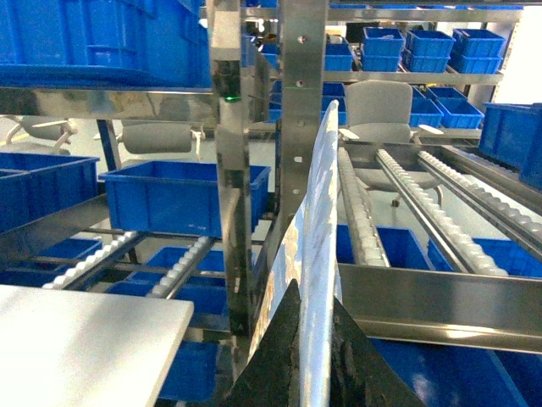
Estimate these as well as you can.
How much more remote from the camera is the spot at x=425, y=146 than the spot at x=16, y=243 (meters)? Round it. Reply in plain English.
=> 0.31 m, approximately.
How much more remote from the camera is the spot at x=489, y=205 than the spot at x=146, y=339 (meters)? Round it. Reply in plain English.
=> 0.21 m, approximately.
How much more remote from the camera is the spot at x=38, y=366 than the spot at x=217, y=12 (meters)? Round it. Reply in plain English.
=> 0.11 m, approximately.
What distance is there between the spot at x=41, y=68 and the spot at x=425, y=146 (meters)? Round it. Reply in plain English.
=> Close to 1.13 m.
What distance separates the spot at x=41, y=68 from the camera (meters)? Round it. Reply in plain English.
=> It's 0.42 m away.
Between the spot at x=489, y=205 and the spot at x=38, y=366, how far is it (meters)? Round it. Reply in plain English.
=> It comes to 0.87 m.
